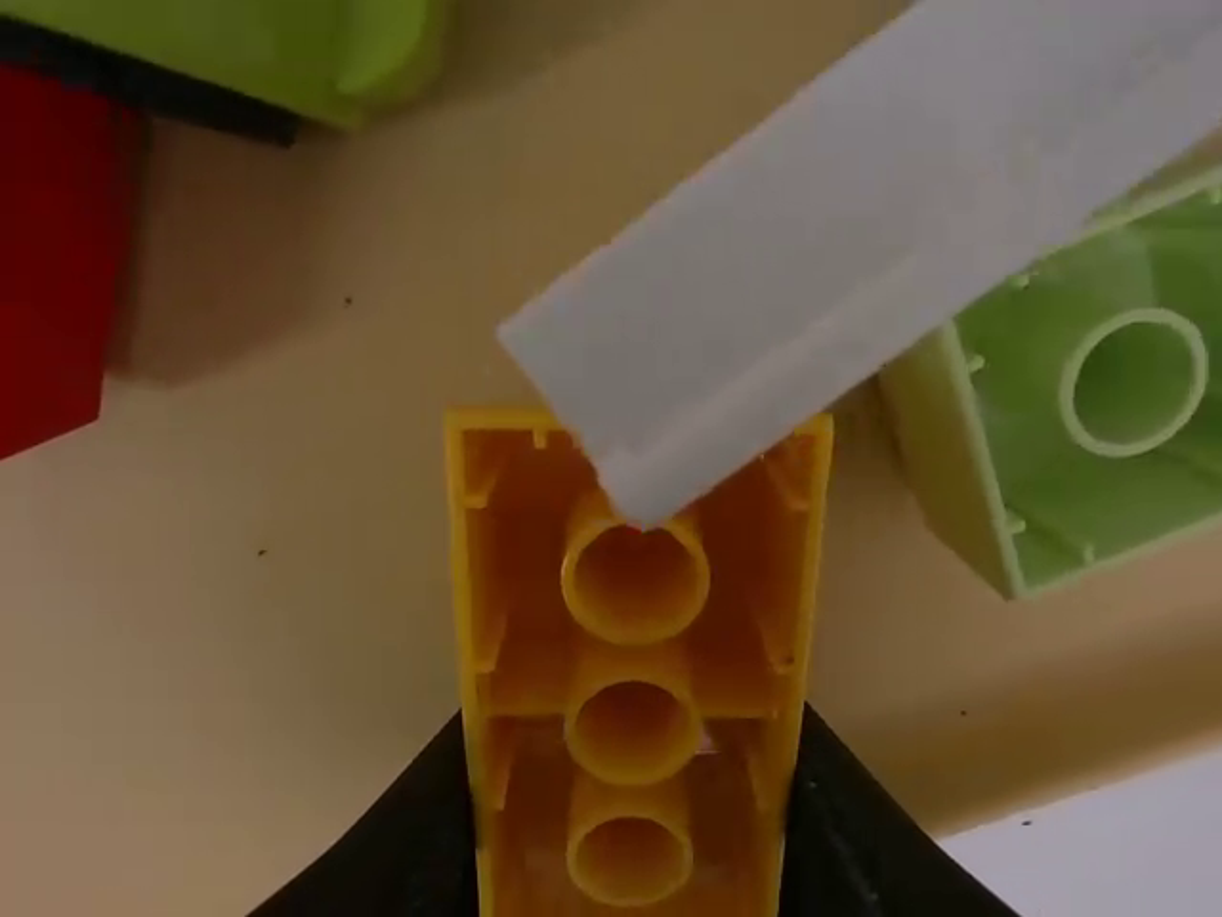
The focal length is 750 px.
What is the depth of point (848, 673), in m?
0.099
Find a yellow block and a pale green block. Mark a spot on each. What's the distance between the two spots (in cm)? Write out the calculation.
Yellow block: pixel (736, 629), depth ≈ 7.8 cm
Pale green block: pixel (1072, 384), depth ≈ 6.5 cm
Difference across the image ≈ 3.7 cm
Depth difference = 7.8 − 6.5 = 1.3 cm
Straight-line distance = √(difference across the image² + depth difference²) = √(3.7² + 1.3²) = 3.9 cm
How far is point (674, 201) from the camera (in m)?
0.046
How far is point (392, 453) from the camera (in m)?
0.088
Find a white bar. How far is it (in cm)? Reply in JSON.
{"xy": [841, 266], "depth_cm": 4.5}
